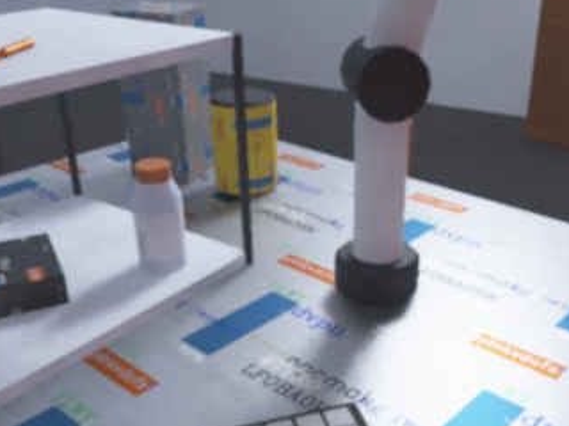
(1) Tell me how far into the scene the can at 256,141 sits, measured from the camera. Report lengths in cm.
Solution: 81.8
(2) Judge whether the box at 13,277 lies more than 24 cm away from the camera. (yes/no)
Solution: yes
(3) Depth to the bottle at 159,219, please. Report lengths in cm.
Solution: 63.1
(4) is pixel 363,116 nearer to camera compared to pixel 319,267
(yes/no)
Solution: yes
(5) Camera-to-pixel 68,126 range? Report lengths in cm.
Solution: 79.8
